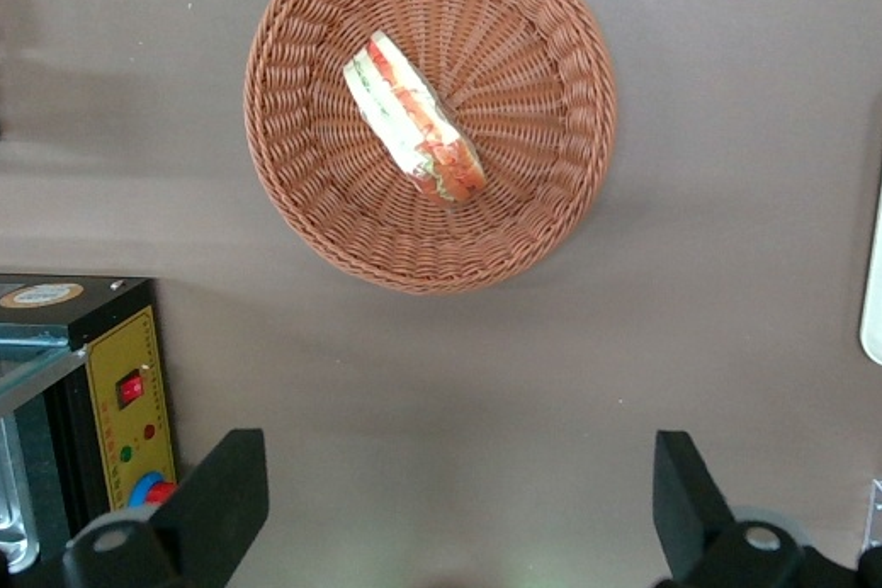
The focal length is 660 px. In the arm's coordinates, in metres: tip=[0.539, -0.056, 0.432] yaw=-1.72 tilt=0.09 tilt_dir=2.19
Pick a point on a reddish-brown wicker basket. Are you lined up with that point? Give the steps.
Reddish-brown wicker basket: pixel (537, 196)
Going straight down, the gripper lands at: (527, 181)
Offset right in the image ≈ 0.009 m
Offset up in the image ≈ -0.012 m
Image right, in the arm's axes = (cos(yaw), sin(yaw)) = (cos(-1.72), sin(-1.72)) = (-0.149, -0.989)
Image up, in the arm's axes = (-sin(yaw), cos(yaw)) = (0.989, -0.149)
Move = offset right × image right + offset up × image up = 0.009 × (-0.149, -0.989) + (-0.012) × (0.989, -0.149) = (-0.013, -0.007) m
New position = tip + move = (0.539, -0.056) + (-0.013, -0.007) = (0.526, -0.063) m
Distance to move = √((-0.013)² + (-0.007)²) = 0.015 m
Lined up (within 0.02 m)? 0.015 < 0.02, so yes
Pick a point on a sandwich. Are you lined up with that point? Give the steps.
Sandwich: pixel (412, 116)
Going straight down, the gripper lands at: (527, 181)
Offset right in the image ≈ -0.078 m
Offset up in the image ≈ 0.062 m
Image right, in the arm's axes = (cos(yaw), sin(yaw)) = (cos(-1.72), sin(-1.72)) = (-0.149, -0.989)
Image up, in the arm's axes = (-sin(yaw), cos(yaw)) = (0.989, -0.149)
Move = offset right × image right + offset up × image up = -0.078 × (-0.149, -0.989) + 0.062 × (0.989, -0.149) = (0.073, 0.068) m
New position = tip + move = (0.539, -0.056) + (0.073, 0.068) = (0.612, 0.012) m
Distance to move = √(0.073² + 0.068²) = 0.100 m
Lined up (within 0.02 m)? 0.100 ≥ 0.02, so no
